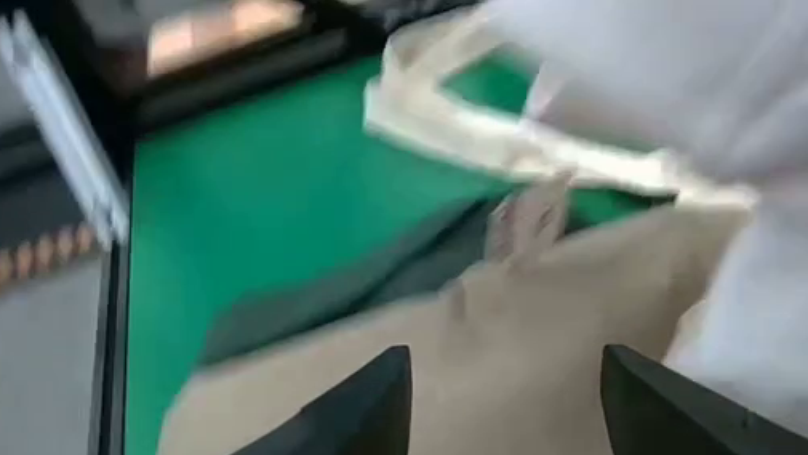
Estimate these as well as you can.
**Is the fingertip distance to the trousers located at <479, 350> shorter than 5 cm?**
no

